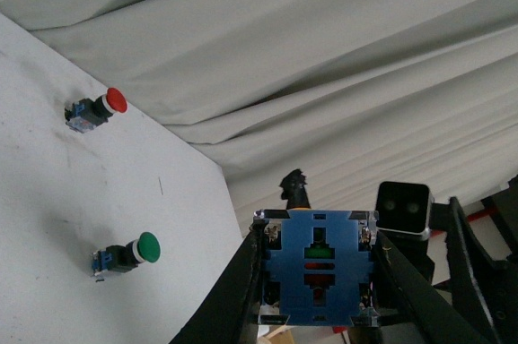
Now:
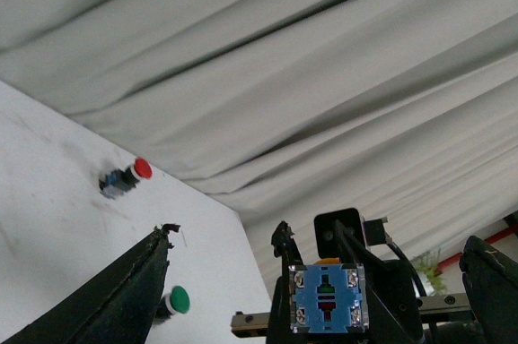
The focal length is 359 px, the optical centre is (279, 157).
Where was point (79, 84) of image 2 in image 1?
out of view
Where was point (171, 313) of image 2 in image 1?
[139, 261]
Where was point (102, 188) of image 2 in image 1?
[68, 119]
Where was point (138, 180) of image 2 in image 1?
[111, 114]
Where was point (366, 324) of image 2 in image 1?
moved
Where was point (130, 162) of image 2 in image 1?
[103, 93]
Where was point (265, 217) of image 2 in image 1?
[249, 174]
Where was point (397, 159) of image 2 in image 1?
[392, 126]
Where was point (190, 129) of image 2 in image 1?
[175, 65]
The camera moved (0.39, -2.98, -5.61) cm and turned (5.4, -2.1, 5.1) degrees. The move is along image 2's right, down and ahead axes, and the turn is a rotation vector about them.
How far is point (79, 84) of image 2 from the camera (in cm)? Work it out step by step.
Match in image 1: out of view, so can't triangulate
Depth: about 49.9 cm
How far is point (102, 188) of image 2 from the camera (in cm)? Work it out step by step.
Match in image 1: (68, 119)
Lens distortion: small
With the camera's turn undone = (68, 119) rotated by (-5.4, 2.1, -5.1) degrees = (85, 171)
Parallax in x = 85 - 102 = -17 px
Pixels from centre = 85 - 279 = -194 px
Depth = (focal length * move right - pixels from centre * move ahead) / parallax = (359 * 0.39 - (-194) * (-5.61)) / (-17) = (140.01 - 1088.34) / (-17) = -948.33 / (-17) = 55.8 cm
